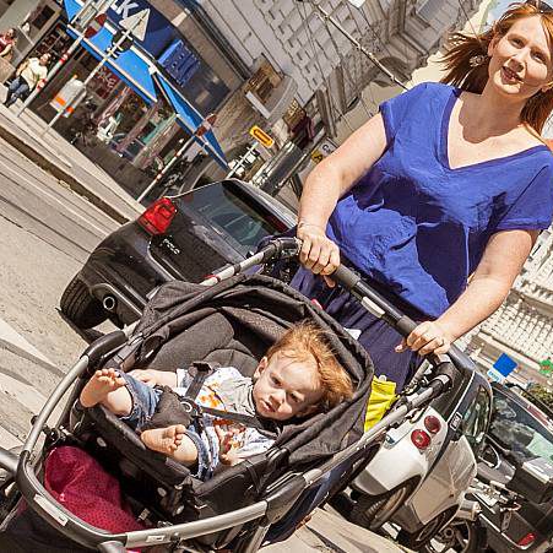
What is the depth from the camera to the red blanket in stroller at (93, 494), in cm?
424.2
